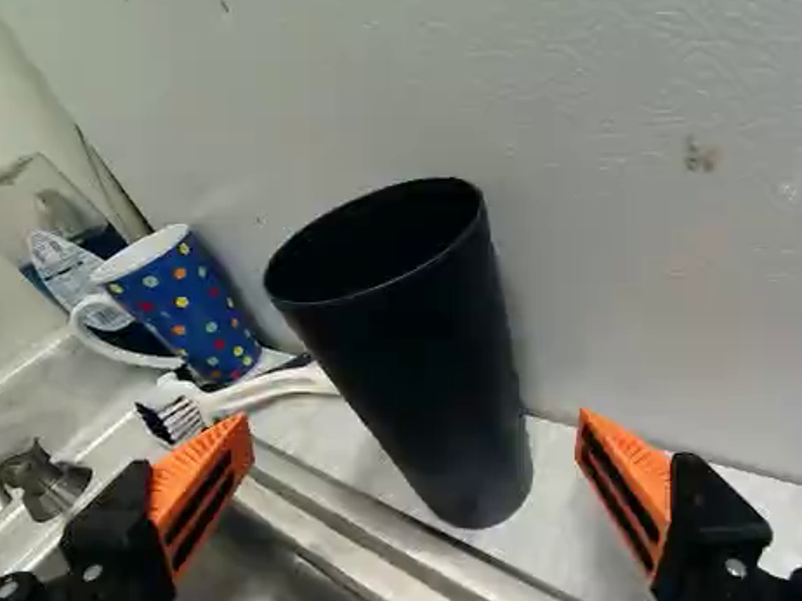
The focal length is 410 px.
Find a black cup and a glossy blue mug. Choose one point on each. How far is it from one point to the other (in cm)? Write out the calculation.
Black cup: at (387, 289), depth: about 12.1 cm
Glossy blue mug: at (164, 280), depth: about 33.9 cm
Offset in the image plane: about 19.9 cm
Depth offset = 33.9 - 12.1 = 21.8 cm
Total distance = sqrt(offset in the image plane^2 + depth offset^2) = sqrt(19.9^2 + 21.8^2) = 29.5 cm
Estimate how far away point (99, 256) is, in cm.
38.1
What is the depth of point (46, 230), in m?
0.357
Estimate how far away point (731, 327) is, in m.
0.172
